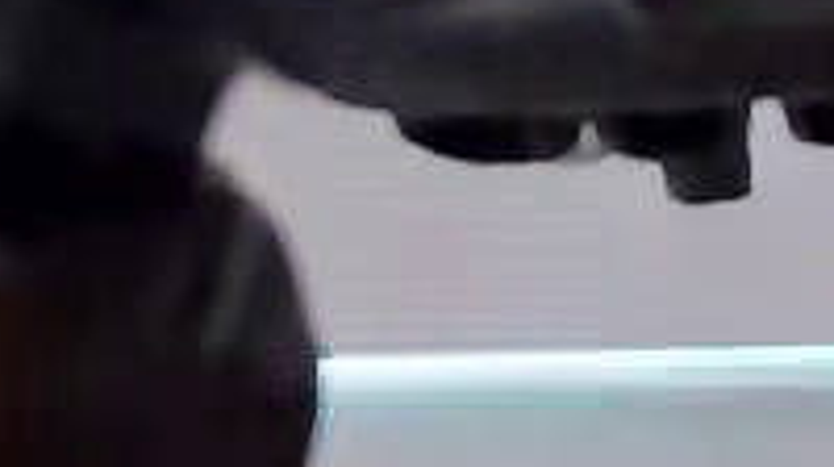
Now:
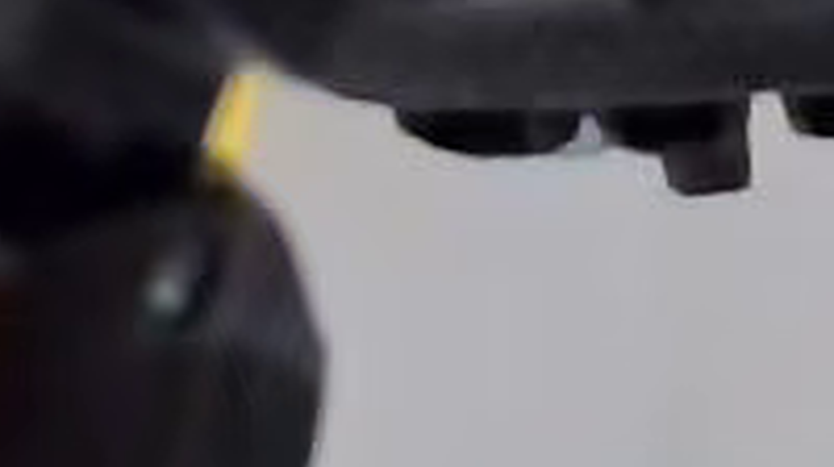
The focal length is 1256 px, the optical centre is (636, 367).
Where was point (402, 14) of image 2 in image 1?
on the gripper
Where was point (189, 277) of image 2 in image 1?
on the gripper
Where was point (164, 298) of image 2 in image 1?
on the gripper
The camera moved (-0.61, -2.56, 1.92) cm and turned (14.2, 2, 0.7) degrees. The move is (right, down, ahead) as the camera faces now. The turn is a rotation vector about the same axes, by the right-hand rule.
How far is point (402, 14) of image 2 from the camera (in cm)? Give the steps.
In image 1: it moves with the camera, so can't triangulate
Estimated depth ≈ 7.0 cm
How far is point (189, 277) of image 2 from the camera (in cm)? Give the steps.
In image 1: it moves with the camera, so can't triangulate
Estimated depth ≈ 6.2 cm
